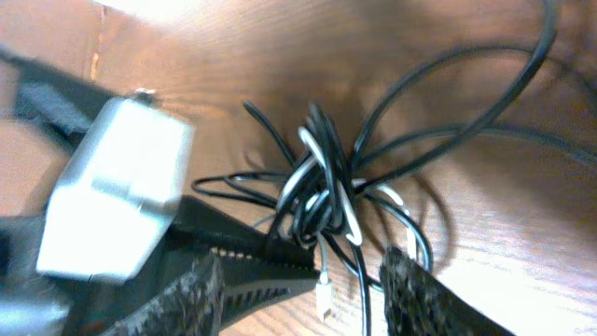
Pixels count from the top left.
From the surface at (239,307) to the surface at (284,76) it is 0.184 m.
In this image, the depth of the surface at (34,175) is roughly 0.710 m.
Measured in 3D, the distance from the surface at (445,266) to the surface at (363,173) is 0.070 m.
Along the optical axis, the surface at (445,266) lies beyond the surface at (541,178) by 0.023 m.
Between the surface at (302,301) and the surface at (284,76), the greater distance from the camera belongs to the surface at (284,76).
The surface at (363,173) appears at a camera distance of 0.195 m.
